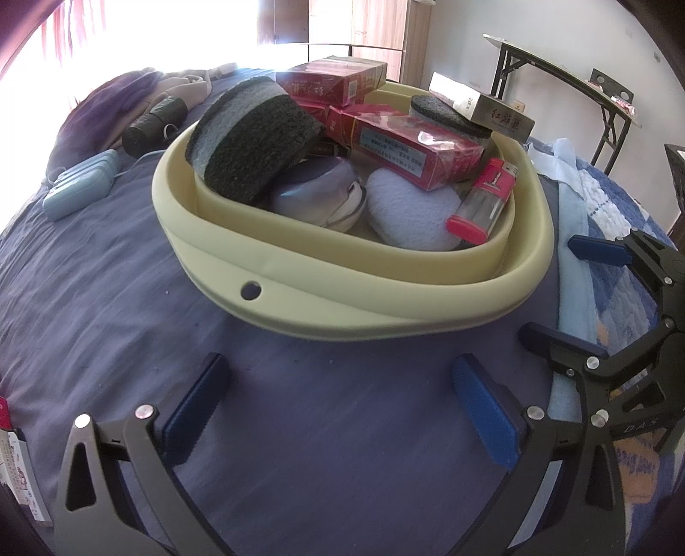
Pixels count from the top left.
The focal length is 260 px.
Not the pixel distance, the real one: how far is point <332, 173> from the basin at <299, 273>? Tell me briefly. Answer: Estimated: 6.1 centimeters.
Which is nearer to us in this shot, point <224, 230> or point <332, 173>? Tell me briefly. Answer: point <224, 230>
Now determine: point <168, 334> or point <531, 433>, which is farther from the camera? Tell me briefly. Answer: Point <168, 334> is deeper.
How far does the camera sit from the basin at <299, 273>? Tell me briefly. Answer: Maybe 9.3 centimeters.
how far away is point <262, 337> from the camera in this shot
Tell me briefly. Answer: Maybe 12.0 centimeters.
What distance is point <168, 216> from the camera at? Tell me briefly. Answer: 9.5 centimeters from the camera.
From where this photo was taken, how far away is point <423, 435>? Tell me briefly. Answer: Around 9.7 centimeters.
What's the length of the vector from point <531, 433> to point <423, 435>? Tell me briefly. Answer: approx 5.5 centimeters
